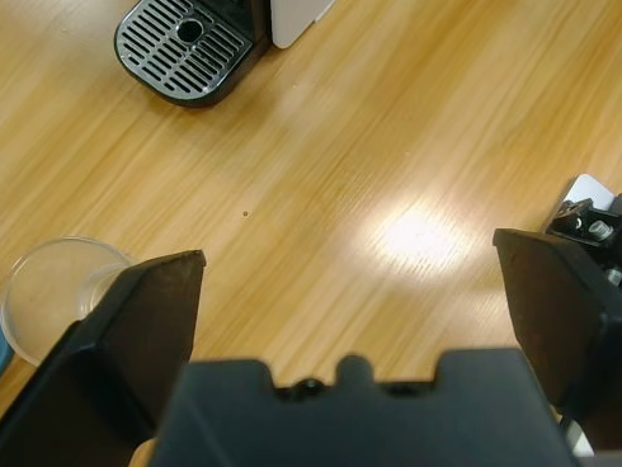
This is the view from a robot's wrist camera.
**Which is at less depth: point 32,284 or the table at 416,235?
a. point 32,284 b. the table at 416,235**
a

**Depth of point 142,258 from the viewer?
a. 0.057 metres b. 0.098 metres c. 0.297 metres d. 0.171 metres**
c

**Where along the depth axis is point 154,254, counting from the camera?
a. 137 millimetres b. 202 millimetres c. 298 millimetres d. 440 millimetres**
c

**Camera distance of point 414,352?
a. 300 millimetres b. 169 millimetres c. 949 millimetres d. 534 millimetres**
a

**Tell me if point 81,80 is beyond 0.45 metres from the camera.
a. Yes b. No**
b

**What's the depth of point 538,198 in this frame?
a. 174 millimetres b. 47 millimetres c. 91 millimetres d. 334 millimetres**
d

